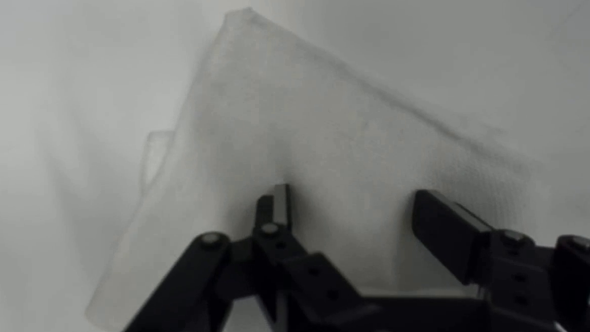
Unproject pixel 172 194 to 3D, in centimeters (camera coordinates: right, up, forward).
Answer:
(-5.9, -1.4, 17.7)

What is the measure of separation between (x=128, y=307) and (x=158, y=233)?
0.04 m

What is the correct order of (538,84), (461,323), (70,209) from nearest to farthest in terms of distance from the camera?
(461,323)
(538,84)
(70,209)

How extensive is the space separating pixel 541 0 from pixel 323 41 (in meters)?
0.09

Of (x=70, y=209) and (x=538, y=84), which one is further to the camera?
(x=70, y=209)

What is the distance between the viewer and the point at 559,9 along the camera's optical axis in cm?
15.7

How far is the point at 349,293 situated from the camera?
0.09 meters

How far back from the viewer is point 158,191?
177 millimetres

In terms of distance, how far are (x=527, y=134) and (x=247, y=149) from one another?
0.405 ft

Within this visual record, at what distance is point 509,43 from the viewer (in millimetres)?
160

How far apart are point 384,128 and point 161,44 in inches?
4.30

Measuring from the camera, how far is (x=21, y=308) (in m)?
0.19

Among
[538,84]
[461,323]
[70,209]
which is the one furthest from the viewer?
[70,209]

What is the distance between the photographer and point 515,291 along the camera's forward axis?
0.09 metres

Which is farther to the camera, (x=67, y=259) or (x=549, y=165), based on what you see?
(x=67, y=259)

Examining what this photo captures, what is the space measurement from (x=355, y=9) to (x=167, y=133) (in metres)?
0.10

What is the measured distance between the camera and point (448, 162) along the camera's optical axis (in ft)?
0.55

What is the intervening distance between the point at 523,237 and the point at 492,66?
7.6 centimetres

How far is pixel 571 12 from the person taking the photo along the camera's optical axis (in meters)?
0.16

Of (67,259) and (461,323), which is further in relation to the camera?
(67,259)

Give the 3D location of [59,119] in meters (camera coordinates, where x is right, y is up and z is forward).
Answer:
(-0.114, 0.022, 0.177)

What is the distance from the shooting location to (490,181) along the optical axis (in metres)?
0.17

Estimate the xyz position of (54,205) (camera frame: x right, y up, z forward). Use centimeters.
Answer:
(-12.0, -1.9, 18.3)
